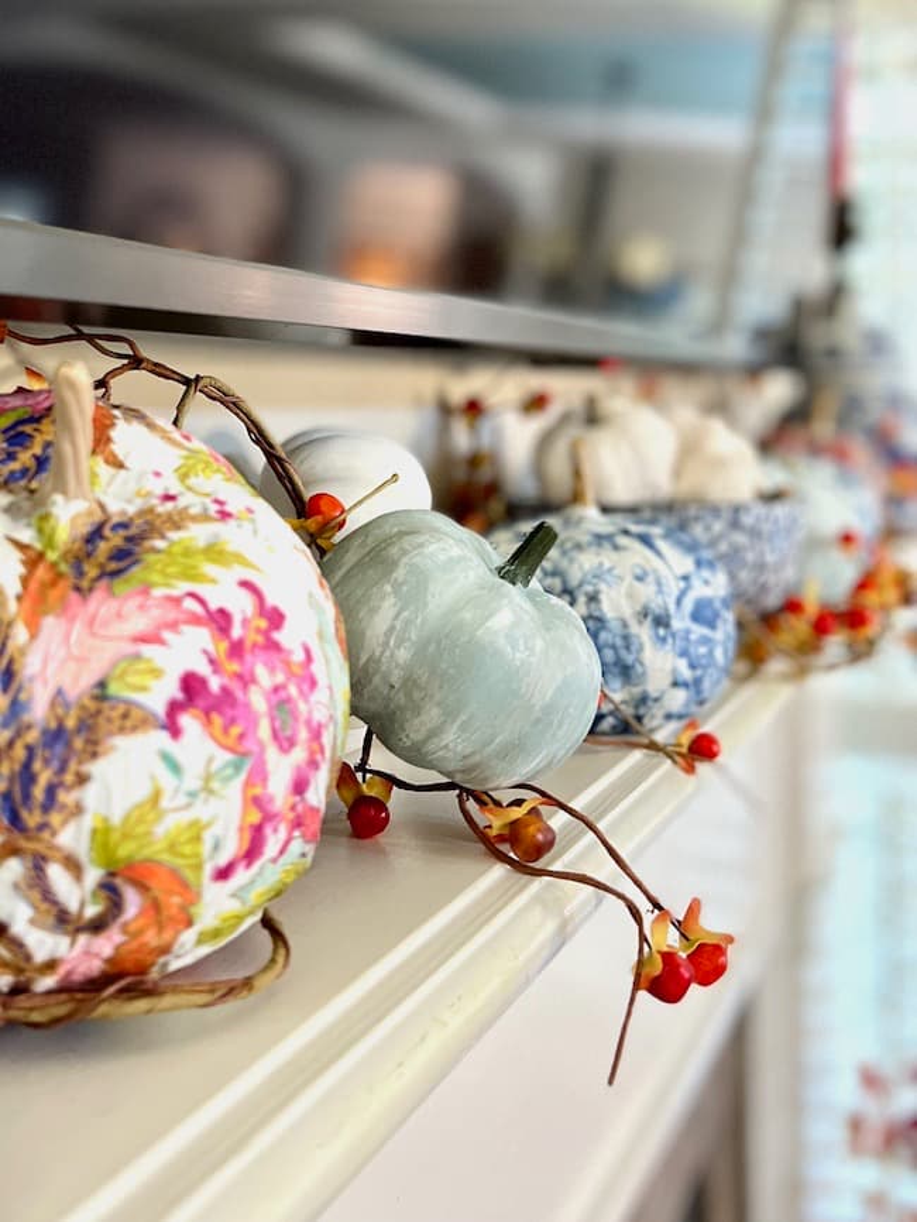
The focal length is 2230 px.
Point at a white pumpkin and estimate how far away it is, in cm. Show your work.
Position in the image: (351, 473)
Endpoints: (265, 467), (429, 483)
Apparent span = √((429 − 265)² + (483 − 467)²) = 165 px
Actual span ≈ 6.0 cm
Depth = focal length × actual span / apparent span = 2230 × 6.0 / 165 = 81.1 cm
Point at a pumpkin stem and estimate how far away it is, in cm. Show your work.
Position in the image: (71, 433)
Endpoints: (69, 498), (75, 361)
Apparent span = √((75 − 69)² + (498 − 361)²) = 137 px
Actual span ≈ 3.5 cm
Depth = focal length × actual span / apparent span = 2230 × 3.5 / 137 = 57.0 cm
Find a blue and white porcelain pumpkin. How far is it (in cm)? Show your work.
Position in the image: (642, 613)
Endpoints: (569, 511), (704, 703)
Apparent span = √((704 − 569)² + (703 − 511)²) = 235 px
Actual span ≈ 9.5 cm
Depth = focal length × actual span / apparent span = 2230 × 9.5 / 235 = 90.1 cm
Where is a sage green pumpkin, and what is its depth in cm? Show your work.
Position in the image: (462, 651)
Endpoints: (351, 535), (560, 761)
Apparent span = √((560 − 351)² + (761 − 535)²) = 308 px
Actual span ≈ 9.7 cm
Depth = focal length × actual span / apparent span = 2230 × 9.7 / 308 = 70.2 cm
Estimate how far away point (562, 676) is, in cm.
70.8
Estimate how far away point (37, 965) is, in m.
0.583
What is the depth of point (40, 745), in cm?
56.9
